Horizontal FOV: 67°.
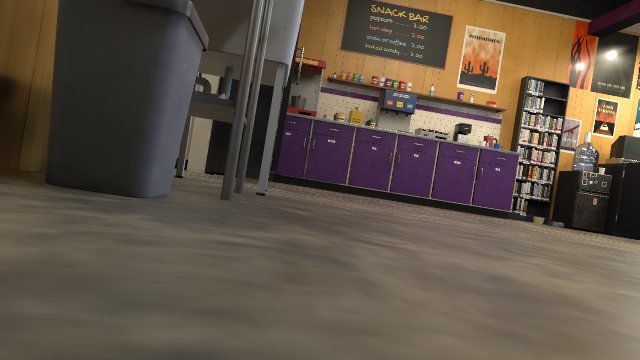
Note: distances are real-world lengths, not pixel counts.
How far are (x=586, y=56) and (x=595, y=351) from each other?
7.95 meters

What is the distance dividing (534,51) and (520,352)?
7.60 metres

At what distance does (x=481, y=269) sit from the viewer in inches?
27.37

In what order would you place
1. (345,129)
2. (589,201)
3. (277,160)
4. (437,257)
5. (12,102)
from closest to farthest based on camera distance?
1. (437,257)
2. (12,102)
3. (277,160)
4. (345,129)
5. (589,201)

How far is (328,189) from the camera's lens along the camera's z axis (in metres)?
6.09

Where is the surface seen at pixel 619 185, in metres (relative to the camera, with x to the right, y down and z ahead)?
(4.017, 0.074, 6.445)

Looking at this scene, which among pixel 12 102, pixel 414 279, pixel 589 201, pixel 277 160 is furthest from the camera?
pixel 589 201

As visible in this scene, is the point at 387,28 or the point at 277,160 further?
the point at 387,28

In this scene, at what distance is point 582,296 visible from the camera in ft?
1.94

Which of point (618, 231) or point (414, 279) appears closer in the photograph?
point (414, 279)

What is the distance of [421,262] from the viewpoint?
66.6 cm

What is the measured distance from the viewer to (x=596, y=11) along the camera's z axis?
23.296ft

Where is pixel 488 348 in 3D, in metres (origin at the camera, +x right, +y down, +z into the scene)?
(0.107, 0.107, 0.306)

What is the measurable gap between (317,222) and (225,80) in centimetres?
123.0

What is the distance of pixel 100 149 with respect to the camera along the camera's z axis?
0.92 meters

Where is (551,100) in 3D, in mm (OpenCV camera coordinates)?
(3364, -1155, 6983)

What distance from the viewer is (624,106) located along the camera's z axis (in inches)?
281.65

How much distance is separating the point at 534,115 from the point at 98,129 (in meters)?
6.92

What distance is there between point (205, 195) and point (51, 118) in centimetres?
50.0

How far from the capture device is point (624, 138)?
21.861ft

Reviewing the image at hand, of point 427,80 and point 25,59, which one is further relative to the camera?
point 427,80

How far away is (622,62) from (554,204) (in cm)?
238.9

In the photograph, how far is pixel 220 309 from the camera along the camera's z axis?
0.30 metres
